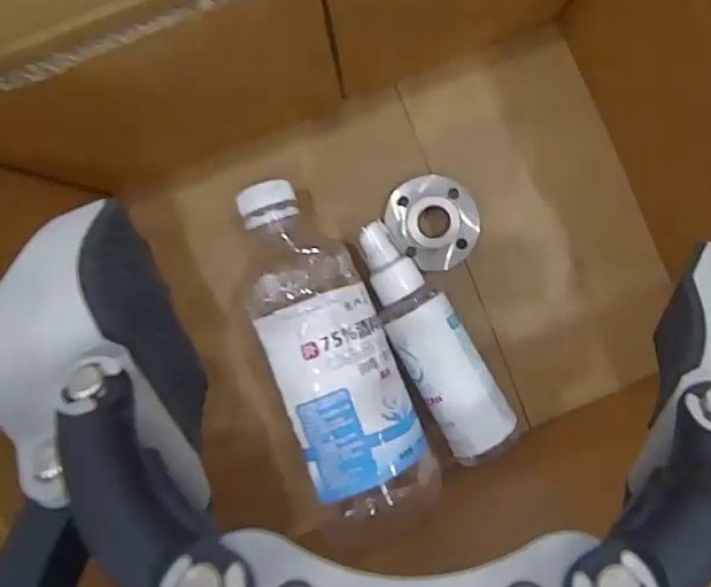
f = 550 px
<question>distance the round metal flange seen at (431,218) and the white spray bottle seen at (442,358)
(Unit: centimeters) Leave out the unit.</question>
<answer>7.8</answer>
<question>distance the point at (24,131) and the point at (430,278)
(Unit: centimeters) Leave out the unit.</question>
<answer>20.9</answer>
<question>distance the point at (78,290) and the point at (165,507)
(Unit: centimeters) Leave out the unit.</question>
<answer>3.4</answer>
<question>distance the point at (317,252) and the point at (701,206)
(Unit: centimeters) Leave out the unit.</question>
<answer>19.6</answer>
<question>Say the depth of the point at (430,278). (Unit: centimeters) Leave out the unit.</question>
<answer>32.2</answer>
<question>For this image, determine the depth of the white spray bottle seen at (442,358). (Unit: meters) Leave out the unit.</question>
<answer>0.289</answer>
